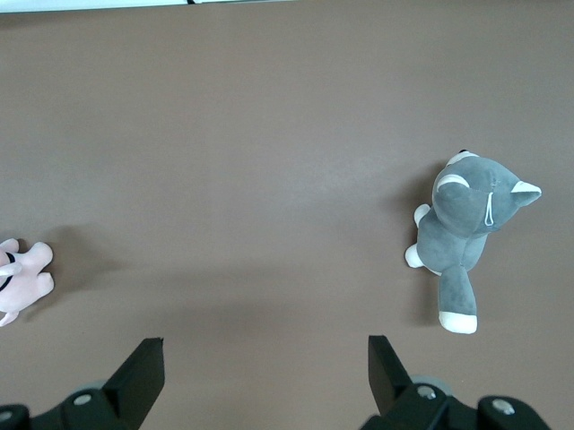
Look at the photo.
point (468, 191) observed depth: 0.467m
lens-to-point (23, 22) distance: 0.618m
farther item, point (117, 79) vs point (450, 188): point (117, 79)
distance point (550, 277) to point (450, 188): 0.324m
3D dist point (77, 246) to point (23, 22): 0.413m
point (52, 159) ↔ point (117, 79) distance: 0.185m
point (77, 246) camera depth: 0.620m
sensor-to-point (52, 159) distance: 0.619m
